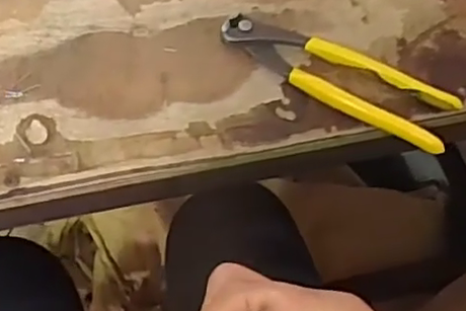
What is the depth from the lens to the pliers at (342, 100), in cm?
44.0
